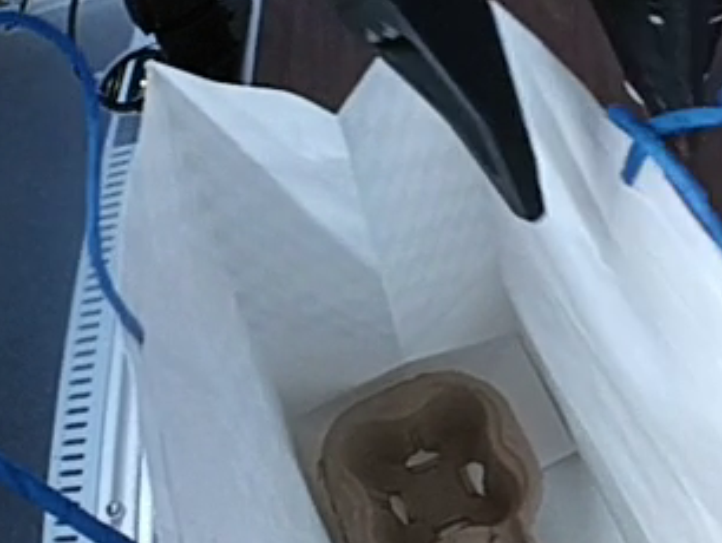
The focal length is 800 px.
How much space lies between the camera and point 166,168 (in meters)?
0.283

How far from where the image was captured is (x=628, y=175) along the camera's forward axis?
0.717 ft

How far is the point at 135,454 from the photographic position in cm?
49.3

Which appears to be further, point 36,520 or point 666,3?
point 36,520

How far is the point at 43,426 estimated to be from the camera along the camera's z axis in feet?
1.695

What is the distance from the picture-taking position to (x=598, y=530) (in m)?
0.411

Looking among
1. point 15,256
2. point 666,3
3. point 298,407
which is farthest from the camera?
point 15,256

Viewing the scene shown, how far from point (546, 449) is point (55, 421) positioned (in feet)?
1.066

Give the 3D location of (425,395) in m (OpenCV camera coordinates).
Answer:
(0.035, 0.067, 0.428)

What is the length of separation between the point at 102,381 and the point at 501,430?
0.277 m

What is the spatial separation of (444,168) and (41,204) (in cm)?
42.4

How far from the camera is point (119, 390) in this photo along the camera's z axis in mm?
522

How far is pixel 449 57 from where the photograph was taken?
0.187m

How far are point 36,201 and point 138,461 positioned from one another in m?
0.270

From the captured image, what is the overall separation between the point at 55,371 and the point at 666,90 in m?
0.466

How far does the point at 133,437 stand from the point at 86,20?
1.598ft

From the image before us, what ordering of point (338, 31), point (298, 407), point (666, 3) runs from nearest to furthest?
1. point (666, 3)
2. point (298, 407)
3. point (338, 31)

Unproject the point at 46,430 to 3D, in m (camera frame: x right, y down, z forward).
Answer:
(-0.218, 0.104, 0.515)

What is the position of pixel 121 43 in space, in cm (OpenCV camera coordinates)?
(-23.7, -22.2, 74.3)

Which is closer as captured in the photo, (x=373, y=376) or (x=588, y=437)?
(x=588, y=437)

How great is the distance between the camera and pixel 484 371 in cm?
47.7

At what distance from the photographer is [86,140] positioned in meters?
0.672

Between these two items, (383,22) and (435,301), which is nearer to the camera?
(383,22)
